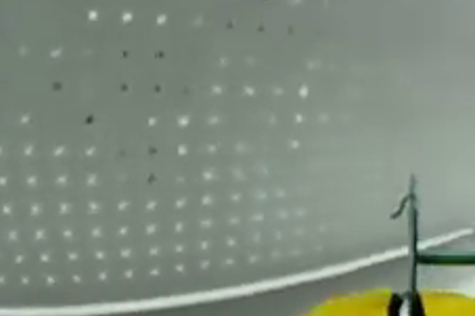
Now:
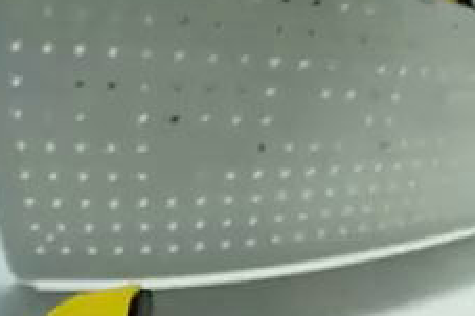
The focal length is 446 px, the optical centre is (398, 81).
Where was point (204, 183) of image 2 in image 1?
[128, 211]
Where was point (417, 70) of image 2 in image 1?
[347, 89]
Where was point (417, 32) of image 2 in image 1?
[346, 50]
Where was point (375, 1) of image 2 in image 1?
[297, 19]
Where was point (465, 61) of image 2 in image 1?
[402, 78]
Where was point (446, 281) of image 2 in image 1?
hidden
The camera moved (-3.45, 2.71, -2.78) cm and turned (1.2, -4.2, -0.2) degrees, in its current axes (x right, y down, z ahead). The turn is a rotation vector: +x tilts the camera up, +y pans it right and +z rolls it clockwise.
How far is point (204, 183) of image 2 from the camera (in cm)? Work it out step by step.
In image 1: (128, 211)
Lens distortion: too large to triangulate
Estimated depth ~ 34.6 cm
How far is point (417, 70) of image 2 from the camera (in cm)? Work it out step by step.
In image 1: (347, 89)
Lens distortion: small
Corrected for the turn = (347, 89) rotated by (-1.2, 4.2, 0.2) degrees = (380, 98)
Shift in x = 380 - 417 = -37 px
Pixels from centre = 380 - 398 = -18 px
Depth = (focal length * move right - pixels from centre * move ahead) / shift = (446 * (-3.45) - (-18) * (-2.78)) / (-37) = (-1538.7 - 50.04) / (-37) = -1588.74 / (-37) = 42.9 cm
